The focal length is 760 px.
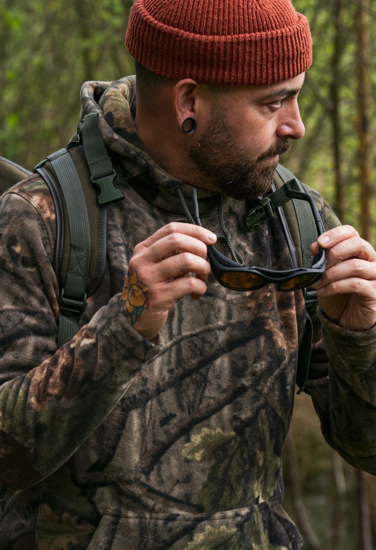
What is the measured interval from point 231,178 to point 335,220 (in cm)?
45

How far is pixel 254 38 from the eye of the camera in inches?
72.8

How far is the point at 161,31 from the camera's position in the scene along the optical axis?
1.89 meters

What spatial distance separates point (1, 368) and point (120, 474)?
15.2 inches

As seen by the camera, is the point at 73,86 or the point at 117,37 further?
the point at 73,86

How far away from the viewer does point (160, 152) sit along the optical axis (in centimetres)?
202

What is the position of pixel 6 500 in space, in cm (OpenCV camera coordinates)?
(-49, 61, 208)

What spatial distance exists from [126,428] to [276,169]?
0.85 meters

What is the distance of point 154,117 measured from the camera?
2016mm

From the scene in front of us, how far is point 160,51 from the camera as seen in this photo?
1908 mm

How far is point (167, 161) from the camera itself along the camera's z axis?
2.01 m

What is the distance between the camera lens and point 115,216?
6.42 feet

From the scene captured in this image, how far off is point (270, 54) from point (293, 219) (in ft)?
1.56

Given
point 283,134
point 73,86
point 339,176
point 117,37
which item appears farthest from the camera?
point 73,86

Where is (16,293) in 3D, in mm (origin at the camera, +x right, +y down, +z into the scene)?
(-398, 42, 1767)

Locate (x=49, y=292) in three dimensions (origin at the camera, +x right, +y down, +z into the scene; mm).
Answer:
(-327, 41, 1802)

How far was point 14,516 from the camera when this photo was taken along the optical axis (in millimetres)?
2003

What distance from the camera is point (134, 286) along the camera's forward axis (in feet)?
5.22

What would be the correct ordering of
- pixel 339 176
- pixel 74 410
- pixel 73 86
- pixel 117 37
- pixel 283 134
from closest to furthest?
pixel 74 410 < pixel 283 134 < pixel 339 176 < pixel 117 37 < pixel 73 86

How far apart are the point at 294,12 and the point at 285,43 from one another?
0.15m

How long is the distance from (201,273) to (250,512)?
0.74 meters

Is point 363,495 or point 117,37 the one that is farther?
point 117,37

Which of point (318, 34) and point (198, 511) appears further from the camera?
point (318, 34)
